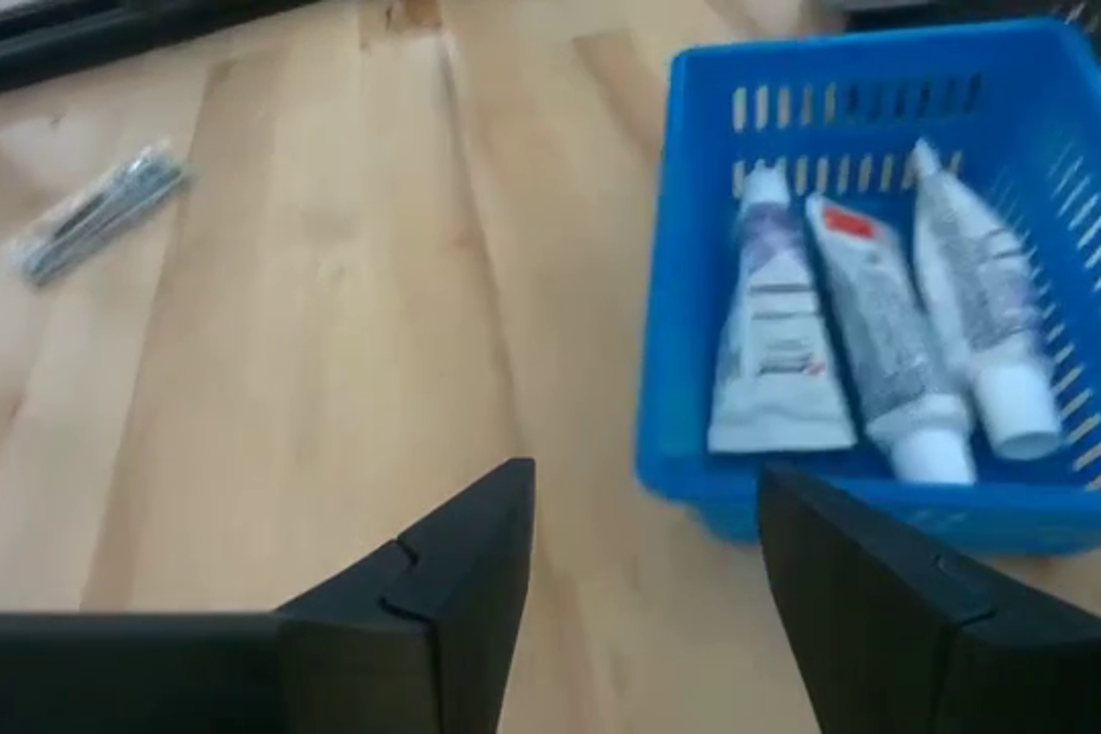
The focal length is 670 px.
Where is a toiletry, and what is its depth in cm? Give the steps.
Location: (912, 404)
Edge pixels: (848, 350), (928, 329)
Span in the image = √((928 − 848)² + (350 − 329)²) = 83 px
True span ≈ 2.1 cm
Distance from the camera = focal length × true span / span in the image = 670 × 2.1 / 83 = 17.0 cm
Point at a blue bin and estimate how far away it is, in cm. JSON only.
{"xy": [820, 105], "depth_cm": 21.1}
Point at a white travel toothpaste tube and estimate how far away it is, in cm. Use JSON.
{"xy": [779, 410], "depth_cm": 17.9}
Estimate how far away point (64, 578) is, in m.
0.199
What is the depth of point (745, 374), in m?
0.185
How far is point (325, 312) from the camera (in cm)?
24.7
